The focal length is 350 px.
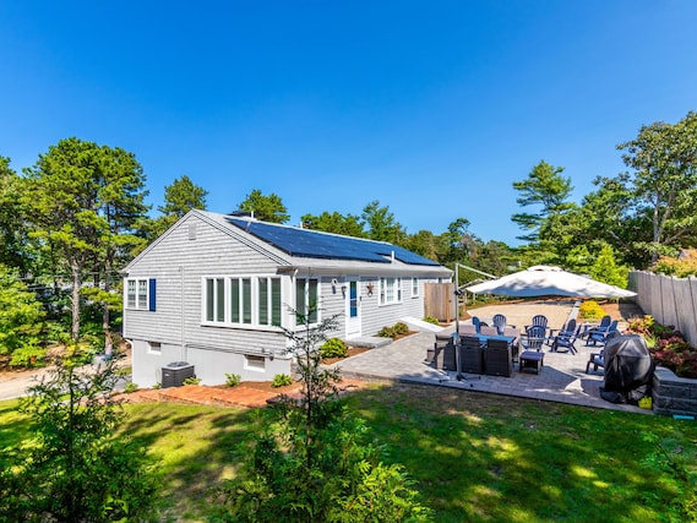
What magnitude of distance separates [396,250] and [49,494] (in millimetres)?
19443

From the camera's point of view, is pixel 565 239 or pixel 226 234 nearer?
pixel 226 234

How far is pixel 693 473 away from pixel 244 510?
9.39 ft

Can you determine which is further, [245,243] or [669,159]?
[669,159]

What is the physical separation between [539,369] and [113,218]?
2857cm

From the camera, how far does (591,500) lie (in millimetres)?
4009

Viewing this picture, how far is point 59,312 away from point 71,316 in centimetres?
157

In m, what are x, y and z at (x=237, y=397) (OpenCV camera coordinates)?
(-2.62, 3.20, 8.09)

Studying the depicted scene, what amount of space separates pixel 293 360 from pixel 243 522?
8496 mm

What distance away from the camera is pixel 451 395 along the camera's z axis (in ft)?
25.5

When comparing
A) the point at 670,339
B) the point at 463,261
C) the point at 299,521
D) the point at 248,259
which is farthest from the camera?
the point at 463,261

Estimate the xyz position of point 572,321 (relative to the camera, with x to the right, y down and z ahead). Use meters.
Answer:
(7.59, 2.04, 11.96)

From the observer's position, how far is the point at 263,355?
11.2m

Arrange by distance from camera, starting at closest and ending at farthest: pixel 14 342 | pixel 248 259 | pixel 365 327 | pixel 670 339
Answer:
pixel 670 339
pixel 248 259
pixel 365 327
pixel 14 342

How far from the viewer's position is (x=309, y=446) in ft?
8.60

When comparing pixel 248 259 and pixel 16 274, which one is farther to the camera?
pixel 16 274

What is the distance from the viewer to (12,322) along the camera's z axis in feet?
63.7

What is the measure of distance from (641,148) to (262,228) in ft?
106

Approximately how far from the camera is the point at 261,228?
1337 cm

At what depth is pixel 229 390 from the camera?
30.2ft

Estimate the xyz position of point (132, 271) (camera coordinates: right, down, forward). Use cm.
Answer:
(-956, 44, 1517)

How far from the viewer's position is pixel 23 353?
19221 mm

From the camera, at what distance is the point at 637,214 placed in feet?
101
